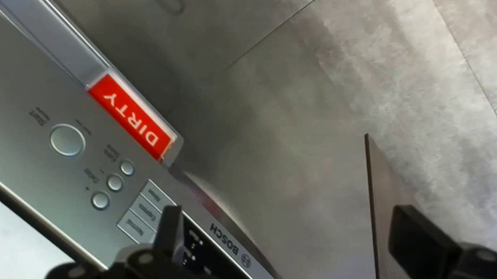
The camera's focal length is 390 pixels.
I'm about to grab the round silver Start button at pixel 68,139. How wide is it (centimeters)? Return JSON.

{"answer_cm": 2.2}

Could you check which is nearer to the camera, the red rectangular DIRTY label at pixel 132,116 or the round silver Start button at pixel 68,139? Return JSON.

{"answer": "round silver Start button"}

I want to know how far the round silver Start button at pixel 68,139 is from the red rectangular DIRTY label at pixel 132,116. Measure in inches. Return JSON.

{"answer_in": 2.9}

